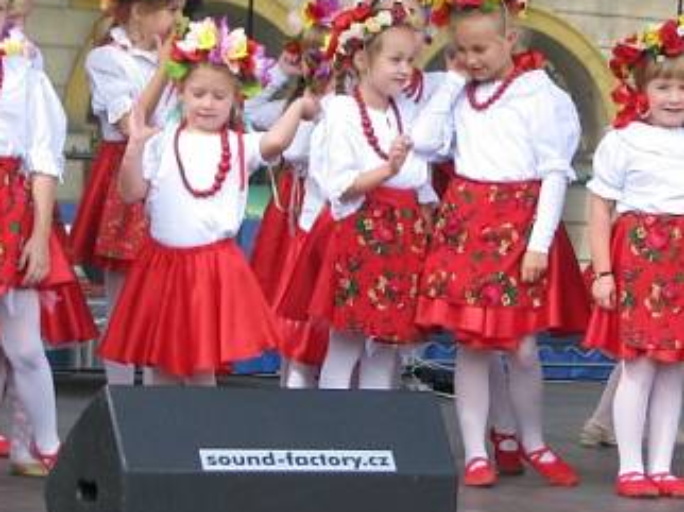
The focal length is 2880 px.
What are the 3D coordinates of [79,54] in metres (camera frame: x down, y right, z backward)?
(-1.53, -1.98, -21.99)

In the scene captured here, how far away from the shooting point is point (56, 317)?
27.5 feet

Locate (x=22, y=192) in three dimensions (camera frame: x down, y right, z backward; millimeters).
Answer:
(-153, -763, -6963)

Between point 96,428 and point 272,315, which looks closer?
point 96,428

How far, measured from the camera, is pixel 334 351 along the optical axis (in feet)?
26.3

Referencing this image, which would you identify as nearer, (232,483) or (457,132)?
(232,483)

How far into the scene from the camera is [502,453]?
8189 mm

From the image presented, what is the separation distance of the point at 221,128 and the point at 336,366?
78 centimetres

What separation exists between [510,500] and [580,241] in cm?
1666

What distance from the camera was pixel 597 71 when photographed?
80.6 feet

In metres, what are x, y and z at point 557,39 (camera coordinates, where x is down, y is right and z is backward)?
(-1.84, 1.83, -24.42)

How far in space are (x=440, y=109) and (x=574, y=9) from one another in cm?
1681

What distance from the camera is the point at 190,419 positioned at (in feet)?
17.7

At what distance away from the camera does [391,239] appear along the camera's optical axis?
311 inches

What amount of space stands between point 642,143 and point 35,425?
68.4 inches

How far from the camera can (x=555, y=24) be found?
2423cm

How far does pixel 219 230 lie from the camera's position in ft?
24.8

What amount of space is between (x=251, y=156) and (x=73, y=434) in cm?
225

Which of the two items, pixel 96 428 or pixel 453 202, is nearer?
pixel 96 428

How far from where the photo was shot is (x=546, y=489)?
7670mm

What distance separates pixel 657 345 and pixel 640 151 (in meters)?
0.51
